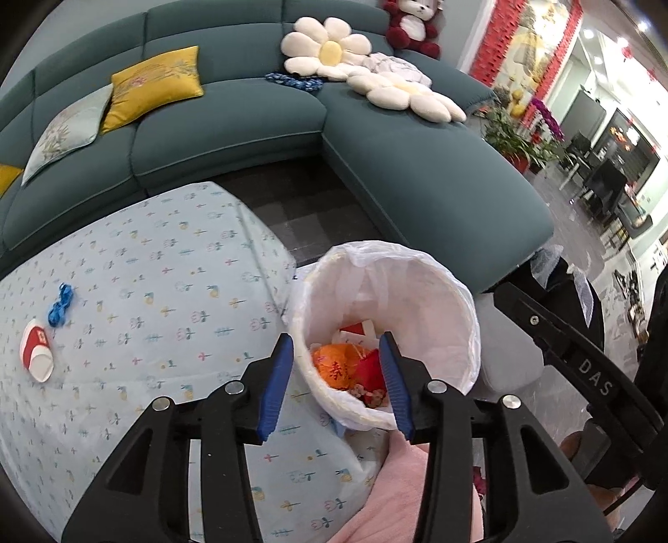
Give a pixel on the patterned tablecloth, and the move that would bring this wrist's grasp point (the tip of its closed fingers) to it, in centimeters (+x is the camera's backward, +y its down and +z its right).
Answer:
[167,272], offset (-17.8, -3.4, -23.6)

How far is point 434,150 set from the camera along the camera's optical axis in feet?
2.23

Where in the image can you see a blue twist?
(61, 305)

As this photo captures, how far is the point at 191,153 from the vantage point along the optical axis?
2.135 ft

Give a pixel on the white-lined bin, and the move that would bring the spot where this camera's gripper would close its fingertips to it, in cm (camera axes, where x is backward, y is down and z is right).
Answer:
(455, 318), offset (-22.0, 3.4, 18.0)

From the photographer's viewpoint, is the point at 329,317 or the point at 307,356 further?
the point at 329,317

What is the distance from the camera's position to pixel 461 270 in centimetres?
53.1

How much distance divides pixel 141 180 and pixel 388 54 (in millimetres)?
1500

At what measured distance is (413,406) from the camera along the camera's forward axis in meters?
0.07

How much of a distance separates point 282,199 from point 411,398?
41.57 inches

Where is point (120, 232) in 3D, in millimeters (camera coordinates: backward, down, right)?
(-325, -68, -370)

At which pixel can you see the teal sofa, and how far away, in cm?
(234, 125), 68.3 cm

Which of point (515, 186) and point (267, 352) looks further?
point (515, 186)

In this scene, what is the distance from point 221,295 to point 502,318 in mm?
663

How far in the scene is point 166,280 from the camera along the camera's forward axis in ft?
0.99

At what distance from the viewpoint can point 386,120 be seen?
743mm

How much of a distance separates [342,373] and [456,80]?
5.003ft

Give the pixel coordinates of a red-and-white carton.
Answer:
(36,349)

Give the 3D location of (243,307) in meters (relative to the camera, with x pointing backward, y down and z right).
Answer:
(-0.306, 0.044, -0.114)

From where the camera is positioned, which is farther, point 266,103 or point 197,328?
point 266,103

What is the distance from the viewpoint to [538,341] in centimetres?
10.7

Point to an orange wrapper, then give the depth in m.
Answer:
(332,370), 0.403 m

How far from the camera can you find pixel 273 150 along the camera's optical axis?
82.5 centimetres
